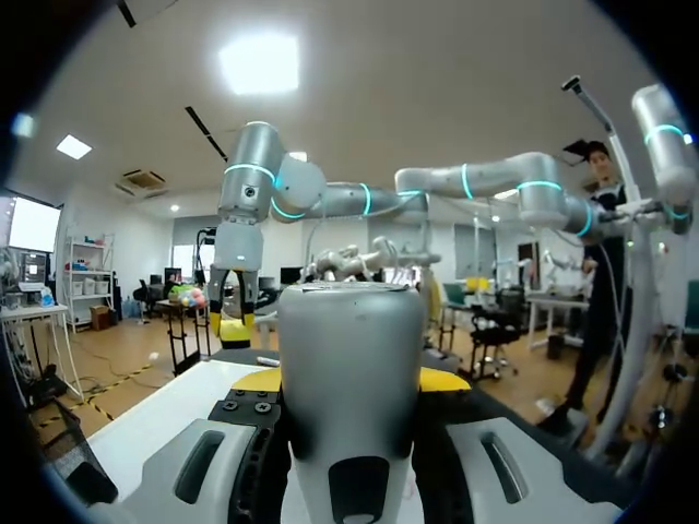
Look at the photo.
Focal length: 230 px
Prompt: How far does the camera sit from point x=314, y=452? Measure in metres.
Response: 0.06 m.

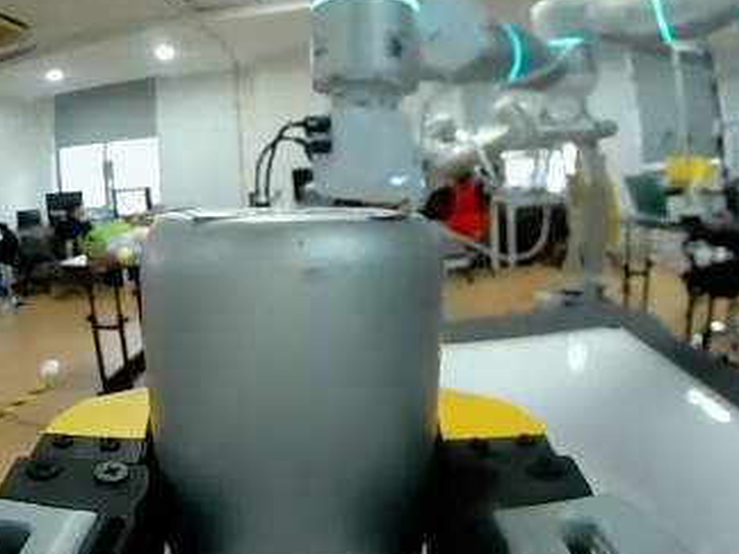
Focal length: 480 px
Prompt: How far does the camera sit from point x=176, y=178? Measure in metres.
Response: 4.91 m.

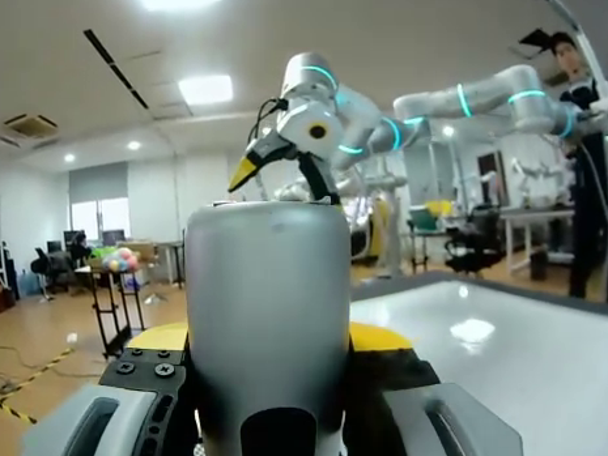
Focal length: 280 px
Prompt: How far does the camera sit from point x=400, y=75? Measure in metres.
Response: 3.05 m.

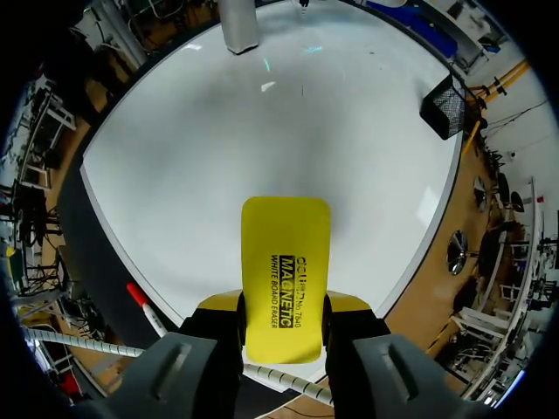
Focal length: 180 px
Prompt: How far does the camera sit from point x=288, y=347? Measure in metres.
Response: 0.09 m.

